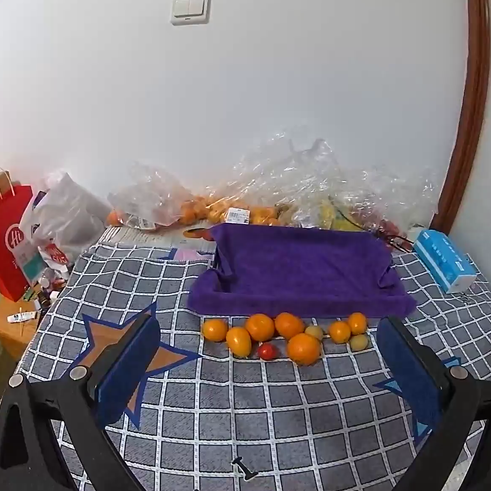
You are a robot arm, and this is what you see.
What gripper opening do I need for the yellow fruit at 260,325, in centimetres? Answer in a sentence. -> A grasp on the yellow fruit at 260,325 requires a jaw opening of about 3.6 cm.
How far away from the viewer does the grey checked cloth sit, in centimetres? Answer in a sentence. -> The grey checked cloth lies at roughly 23.4 cm from the camera.
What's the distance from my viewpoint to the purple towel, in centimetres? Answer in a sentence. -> From the lens, the purple towel is about 47.1 cm away.
